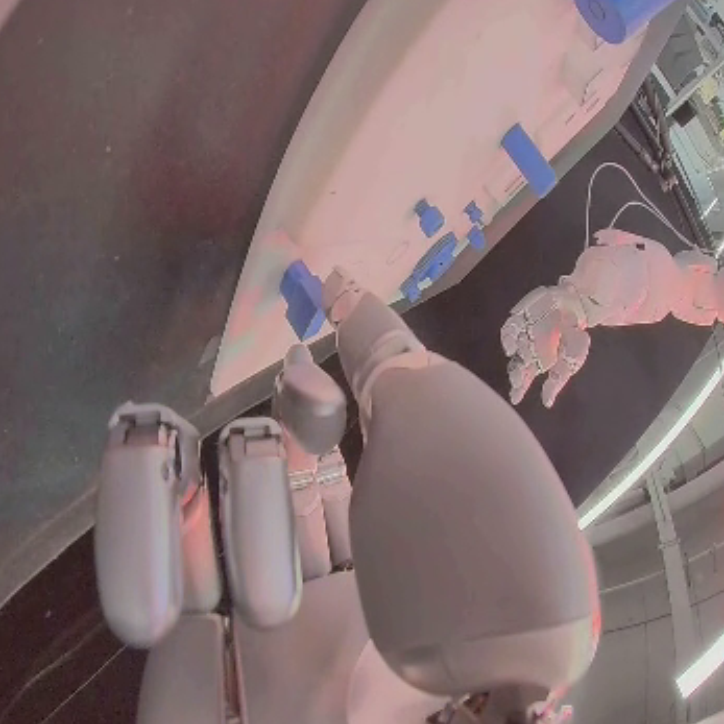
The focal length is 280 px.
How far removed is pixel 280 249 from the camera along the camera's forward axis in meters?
0.114

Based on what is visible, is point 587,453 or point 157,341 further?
point 587,453

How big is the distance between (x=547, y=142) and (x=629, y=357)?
1162mm

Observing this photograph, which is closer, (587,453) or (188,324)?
(188,324)

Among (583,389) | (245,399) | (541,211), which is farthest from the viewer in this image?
(583,389)

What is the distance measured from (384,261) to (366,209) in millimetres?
115

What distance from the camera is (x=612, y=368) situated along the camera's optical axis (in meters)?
0.903

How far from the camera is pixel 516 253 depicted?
74.6 cm

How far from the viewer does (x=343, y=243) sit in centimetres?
11.7

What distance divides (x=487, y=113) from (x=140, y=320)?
15.8cm

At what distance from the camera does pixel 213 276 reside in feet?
0.339

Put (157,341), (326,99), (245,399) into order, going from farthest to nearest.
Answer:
(245,399), (157,341), (326,99)

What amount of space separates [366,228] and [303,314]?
41 millimetres

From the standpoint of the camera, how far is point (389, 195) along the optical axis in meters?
0.112

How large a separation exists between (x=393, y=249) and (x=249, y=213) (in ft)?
0.448

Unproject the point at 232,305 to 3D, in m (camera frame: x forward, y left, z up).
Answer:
(0.125, 0.061, 0.022)

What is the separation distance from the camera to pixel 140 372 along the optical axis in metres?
0.103

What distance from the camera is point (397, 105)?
2.83 inches

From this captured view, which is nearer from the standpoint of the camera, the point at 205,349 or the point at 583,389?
the point at 205,349

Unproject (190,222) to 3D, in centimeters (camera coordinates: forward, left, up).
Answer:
(7.7, 5.4, 3.6)

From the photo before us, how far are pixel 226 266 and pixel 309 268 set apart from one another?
0.048m

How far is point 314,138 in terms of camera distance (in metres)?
0.079

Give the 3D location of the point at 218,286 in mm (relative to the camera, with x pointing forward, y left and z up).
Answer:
(110, 61, 26)
